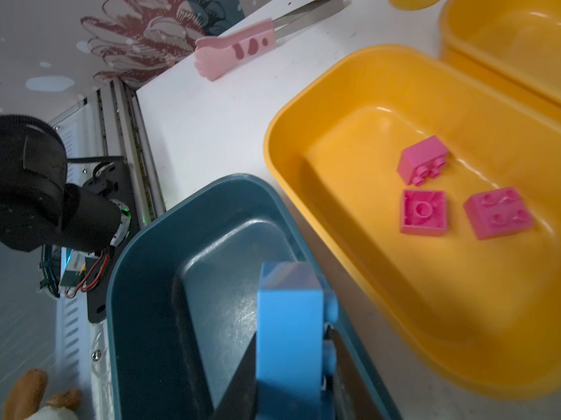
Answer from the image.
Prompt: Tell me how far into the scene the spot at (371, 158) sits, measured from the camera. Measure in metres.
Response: 0.243 metres from the camera.

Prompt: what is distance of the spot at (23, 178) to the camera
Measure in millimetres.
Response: I'd say 201 millimetres.

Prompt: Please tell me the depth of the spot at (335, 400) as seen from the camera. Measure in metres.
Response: Roughly 0.069 metres from the viewpoint.

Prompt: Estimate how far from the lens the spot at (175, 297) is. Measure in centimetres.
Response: Looks like 25.1 centimetres.

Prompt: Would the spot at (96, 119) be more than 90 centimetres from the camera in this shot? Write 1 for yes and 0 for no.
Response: 0

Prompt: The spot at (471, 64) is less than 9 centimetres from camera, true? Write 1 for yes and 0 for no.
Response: 0

